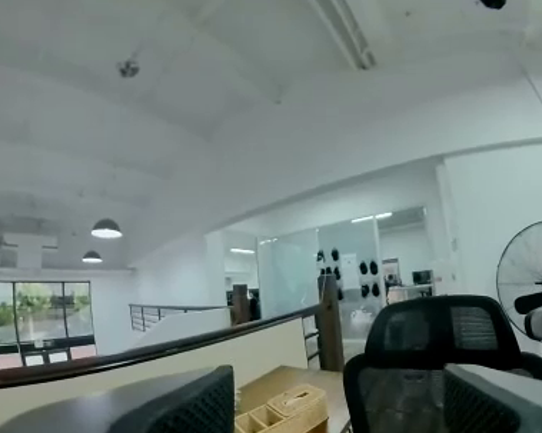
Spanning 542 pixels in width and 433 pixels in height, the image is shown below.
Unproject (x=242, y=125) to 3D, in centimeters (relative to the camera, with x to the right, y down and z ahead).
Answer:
(-44.4, -131.0, 321.6)

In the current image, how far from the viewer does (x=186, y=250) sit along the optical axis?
4.232m

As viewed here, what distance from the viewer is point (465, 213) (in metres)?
1.214

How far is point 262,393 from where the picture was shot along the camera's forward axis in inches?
31.16

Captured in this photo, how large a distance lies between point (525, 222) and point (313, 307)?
1834mm

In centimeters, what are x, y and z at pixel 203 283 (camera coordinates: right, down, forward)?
(-119.5, 110.8, 372.2)

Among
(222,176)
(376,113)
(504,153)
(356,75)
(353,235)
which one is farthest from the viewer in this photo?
(353,235)

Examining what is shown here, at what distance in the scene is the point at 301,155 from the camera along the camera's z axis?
237.0cm

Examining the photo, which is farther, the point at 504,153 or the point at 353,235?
the point at 353,235

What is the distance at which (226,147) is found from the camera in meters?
3.361

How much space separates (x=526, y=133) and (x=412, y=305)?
1931mm

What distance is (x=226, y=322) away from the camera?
9.117 ft

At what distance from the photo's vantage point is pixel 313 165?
2222mm

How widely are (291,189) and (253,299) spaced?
3.198 meters

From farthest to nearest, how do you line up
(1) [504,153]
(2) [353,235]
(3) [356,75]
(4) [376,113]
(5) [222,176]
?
1. (2) [353,235]
2. (5) [222,176]
3. (3) [356,75]
4. (4) [376,113]
5. (1) [504,153]

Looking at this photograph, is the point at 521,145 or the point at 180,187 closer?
the point at 521,145

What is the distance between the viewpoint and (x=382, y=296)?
10.298ft

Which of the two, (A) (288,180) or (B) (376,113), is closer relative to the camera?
(B) (376,113)

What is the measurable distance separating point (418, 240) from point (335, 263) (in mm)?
1889

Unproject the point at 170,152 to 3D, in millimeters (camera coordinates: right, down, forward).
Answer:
(-1753, -1133, 3896)

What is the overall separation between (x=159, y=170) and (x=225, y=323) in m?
3.208

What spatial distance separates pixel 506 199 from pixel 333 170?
1.533 m

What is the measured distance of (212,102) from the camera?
117.67 inches
